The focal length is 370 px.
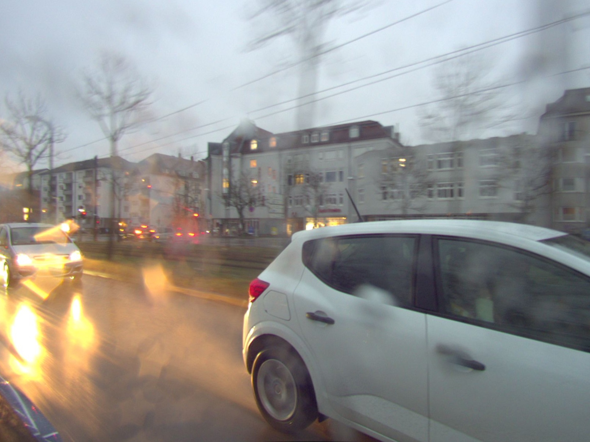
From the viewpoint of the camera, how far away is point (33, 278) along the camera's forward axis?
34.0ft

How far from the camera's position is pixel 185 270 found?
11.3 meters

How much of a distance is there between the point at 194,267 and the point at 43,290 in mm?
4136

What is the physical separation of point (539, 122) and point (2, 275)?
41.2 ft

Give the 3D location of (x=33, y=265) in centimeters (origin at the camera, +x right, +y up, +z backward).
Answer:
(-708, -118, -1034)

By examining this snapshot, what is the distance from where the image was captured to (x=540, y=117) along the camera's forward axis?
4224 millimetres

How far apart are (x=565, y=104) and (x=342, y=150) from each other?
167ft

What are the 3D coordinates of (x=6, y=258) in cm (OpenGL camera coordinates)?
(-768, -96, -1021)

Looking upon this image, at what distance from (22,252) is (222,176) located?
178 feet

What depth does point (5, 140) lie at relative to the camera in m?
19.2

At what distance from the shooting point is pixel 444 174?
41.2 meters

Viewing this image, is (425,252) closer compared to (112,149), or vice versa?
(425,252)

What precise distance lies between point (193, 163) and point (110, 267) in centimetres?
1628

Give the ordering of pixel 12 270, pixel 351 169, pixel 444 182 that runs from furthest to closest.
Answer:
pixel 351 169, pixel 444 182, pixel 12 270

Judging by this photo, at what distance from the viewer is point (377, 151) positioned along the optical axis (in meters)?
45.4

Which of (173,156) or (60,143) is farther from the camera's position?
(173,156)

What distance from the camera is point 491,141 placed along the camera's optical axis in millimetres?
38676

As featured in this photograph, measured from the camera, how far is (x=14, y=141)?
19579 mm

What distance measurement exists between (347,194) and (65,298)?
149 ft

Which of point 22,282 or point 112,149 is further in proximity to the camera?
point 112,149

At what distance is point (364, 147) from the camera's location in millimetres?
52143

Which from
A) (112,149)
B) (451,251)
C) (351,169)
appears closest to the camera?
(451,251)

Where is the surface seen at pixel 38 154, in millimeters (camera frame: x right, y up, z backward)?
(-14656, 3748, -21863)
